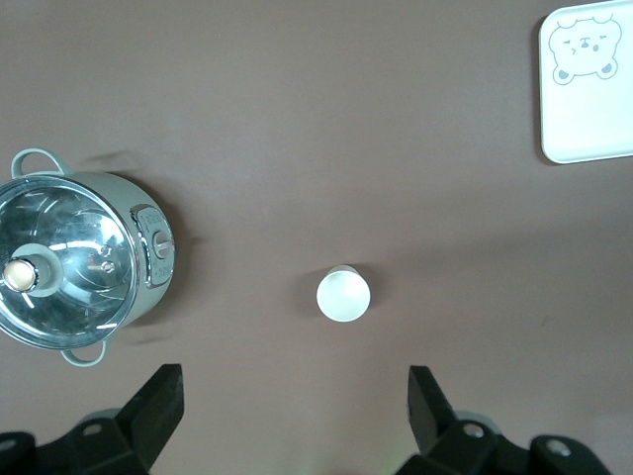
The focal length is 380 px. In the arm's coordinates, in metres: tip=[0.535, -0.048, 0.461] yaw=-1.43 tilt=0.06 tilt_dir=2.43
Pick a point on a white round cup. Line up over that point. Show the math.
White round cup: pixel (343, 296)
Where the gripper would land: (326, 243)
Offset right in the image ≈ 0.026 m
Offset up in the image ≈ -0.064 m
Image right, in the arm's axes = (cos(yaw), sin(yaw)) = (cos(-1.43), sin(-1.43)) = (0.140, -0.990)
Image up, in the arm's axes = (-sin(yaw), cos(yaw)) = (0.990, 0.140)
Move = offset right × image right + offset up × image up = 0.026 × (0.140, -0.990) + (-0.064) × (0.990, 0.140) = (-0.060, -0.035) m
New position = tip + move = (0.535, -0.048) + (-0.060, -0.035) = (0.475, -0.083) m
Length of the move = √((-0.060)² + (-0.035)²) = 0.069 m
Lined up before the move (within 0.02 m)? 0.069 ≥ 0.02, so no
